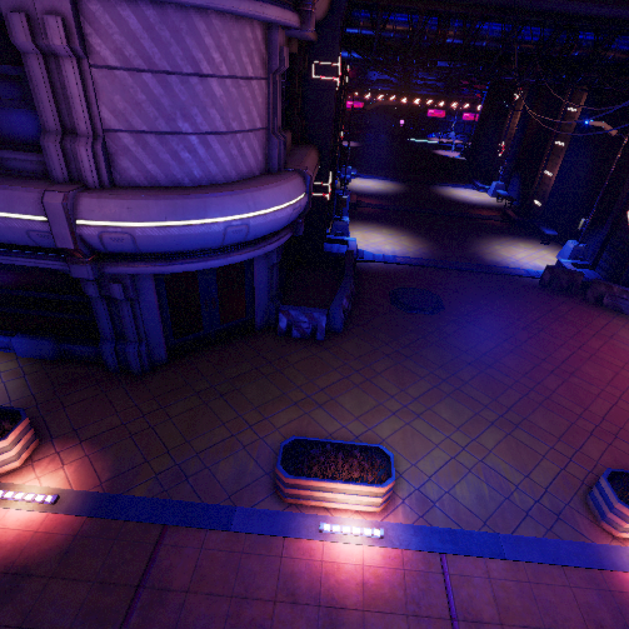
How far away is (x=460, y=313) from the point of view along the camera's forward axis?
1467 cm

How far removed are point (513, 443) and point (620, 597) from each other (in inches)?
135

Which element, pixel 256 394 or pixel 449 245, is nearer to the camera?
pixel 256 394

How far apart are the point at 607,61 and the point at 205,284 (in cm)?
1893

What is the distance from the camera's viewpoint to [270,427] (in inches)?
364

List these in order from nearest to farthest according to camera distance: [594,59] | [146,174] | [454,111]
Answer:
[146,174], [594,59], [454,111]

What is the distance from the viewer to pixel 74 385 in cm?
1007

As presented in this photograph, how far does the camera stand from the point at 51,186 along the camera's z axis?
788 cm

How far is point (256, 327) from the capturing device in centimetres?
1270

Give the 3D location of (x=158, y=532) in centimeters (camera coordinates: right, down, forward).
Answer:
(-277, 389, 692)

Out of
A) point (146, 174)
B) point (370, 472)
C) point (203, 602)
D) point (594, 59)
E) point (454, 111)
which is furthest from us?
point (454, 111)

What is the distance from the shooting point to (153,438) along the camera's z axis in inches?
345

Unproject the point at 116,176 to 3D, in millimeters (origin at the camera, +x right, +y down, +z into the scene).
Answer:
(-3954, -2714, 8435)

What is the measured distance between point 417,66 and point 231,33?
12.2 metres

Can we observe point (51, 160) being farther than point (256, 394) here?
No

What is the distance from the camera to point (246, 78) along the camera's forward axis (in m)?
9.00

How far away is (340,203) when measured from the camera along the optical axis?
1943 centimetres

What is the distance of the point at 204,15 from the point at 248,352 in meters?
7.63

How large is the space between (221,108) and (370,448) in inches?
299

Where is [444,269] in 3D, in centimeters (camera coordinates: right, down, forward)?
(591, -195, 1812)

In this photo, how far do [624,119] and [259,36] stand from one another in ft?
62.4

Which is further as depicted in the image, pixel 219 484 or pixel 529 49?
pixel 529 49

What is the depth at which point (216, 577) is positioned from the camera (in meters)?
6.31
